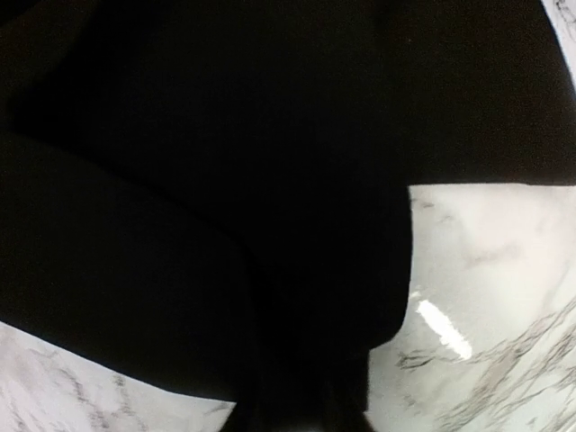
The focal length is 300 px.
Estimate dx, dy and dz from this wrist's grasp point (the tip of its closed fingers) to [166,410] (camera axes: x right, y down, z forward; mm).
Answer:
(-54, 26, 10)

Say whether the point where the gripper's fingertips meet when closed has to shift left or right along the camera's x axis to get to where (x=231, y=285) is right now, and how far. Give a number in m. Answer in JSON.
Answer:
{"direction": "left", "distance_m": 0.019}

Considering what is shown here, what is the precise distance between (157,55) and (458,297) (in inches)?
4.93

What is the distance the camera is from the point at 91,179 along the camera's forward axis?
0.085 meters

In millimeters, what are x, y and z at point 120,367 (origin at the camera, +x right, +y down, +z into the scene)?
(-68, 57, 96)

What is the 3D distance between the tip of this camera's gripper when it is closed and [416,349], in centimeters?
4.2

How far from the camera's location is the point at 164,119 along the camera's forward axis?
0.267 feet

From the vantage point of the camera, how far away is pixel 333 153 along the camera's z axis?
0.081 m

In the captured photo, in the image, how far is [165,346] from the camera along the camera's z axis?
0.298ft

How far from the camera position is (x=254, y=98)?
8.0 cm

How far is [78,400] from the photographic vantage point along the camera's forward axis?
0.108 metres

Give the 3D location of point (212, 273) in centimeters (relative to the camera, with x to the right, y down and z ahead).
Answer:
(-2.4, 1.5, 8.7)

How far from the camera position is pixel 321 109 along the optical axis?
7.9 centimetres

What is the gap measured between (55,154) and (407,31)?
124 mm

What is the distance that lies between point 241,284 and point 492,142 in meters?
0.088

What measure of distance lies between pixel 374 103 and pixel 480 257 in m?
0.061

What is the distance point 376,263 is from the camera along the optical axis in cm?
8.5

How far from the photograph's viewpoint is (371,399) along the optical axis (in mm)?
97

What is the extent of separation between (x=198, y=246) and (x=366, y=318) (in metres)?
0.055

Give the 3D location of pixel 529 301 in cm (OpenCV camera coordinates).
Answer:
(9.0, 3.0, 8.9)

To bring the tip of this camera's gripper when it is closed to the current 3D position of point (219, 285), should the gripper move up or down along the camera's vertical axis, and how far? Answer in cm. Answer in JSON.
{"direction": "up", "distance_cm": 3.4}

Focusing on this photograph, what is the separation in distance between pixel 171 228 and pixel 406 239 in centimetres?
7.0
